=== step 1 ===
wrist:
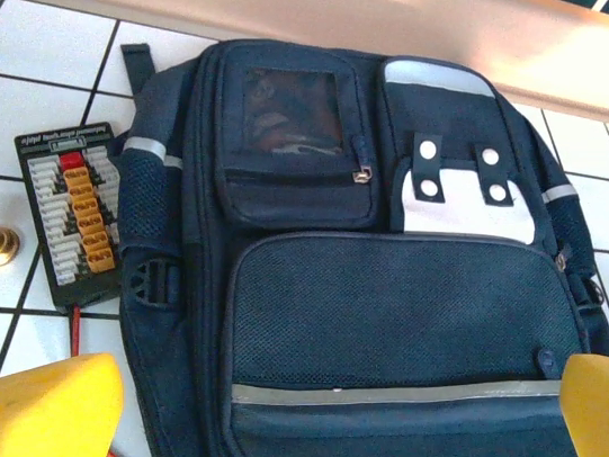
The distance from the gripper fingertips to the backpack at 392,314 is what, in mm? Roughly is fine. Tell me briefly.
Something like 195 millimeters.
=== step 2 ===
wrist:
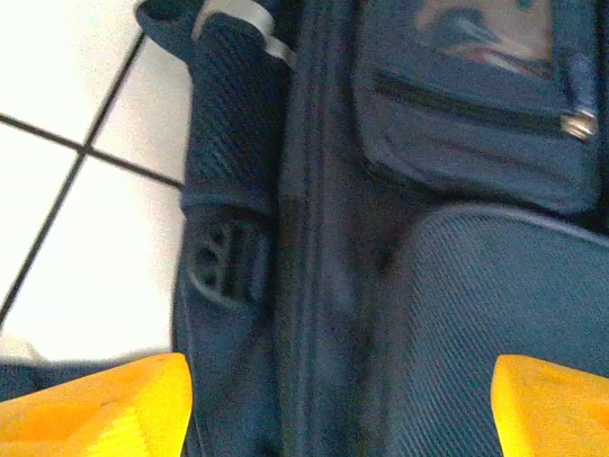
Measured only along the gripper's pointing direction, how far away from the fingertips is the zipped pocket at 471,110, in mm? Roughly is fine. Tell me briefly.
Estimated 111 millimeters.
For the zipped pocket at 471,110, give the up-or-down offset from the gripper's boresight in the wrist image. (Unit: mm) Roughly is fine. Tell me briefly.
Estimate: 30 millimeters up.
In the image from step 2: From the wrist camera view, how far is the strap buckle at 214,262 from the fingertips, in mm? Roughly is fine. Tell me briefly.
Approximately 68 millimeters.
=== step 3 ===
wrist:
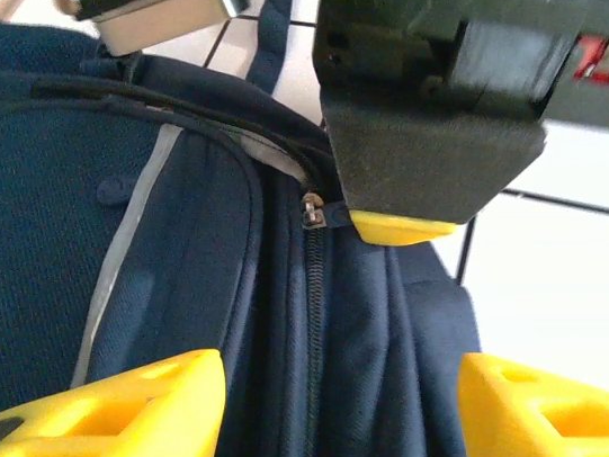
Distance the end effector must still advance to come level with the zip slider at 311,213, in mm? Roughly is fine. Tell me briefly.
78 millimeters or so.
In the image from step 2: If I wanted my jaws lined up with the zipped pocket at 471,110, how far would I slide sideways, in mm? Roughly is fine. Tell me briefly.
54 millimeters to the right, roughly.
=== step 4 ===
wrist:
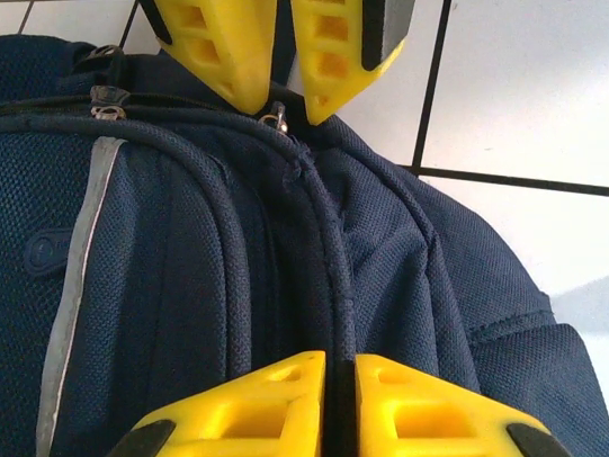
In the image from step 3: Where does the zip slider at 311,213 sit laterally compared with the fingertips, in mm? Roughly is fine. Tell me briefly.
Estimate: 10 millimeters to the left.
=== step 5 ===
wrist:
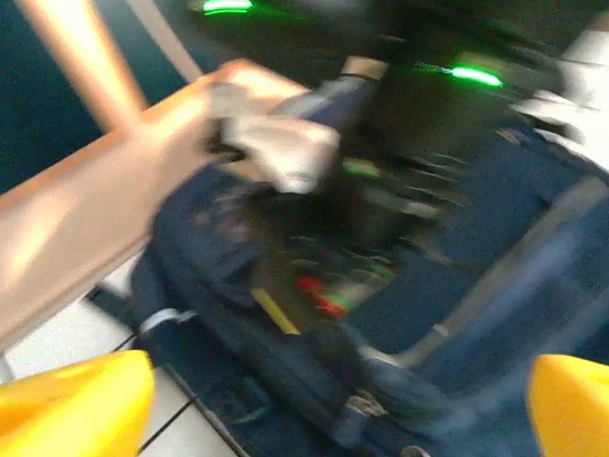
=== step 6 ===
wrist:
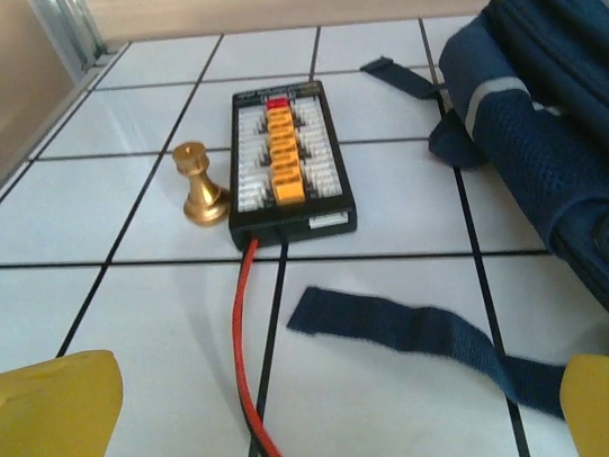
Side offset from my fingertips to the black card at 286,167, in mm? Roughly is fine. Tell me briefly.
Estimate: 29 millimeters to the left.
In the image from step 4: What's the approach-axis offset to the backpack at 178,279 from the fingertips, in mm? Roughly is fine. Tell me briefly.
28 millimeters forward.
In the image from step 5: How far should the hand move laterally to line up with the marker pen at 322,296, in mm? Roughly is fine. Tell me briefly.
Estimate: 7 millimeters to the left.
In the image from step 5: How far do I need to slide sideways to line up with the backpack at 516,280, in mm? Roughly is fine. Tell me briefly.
I'd say 107 millimeters to the right.
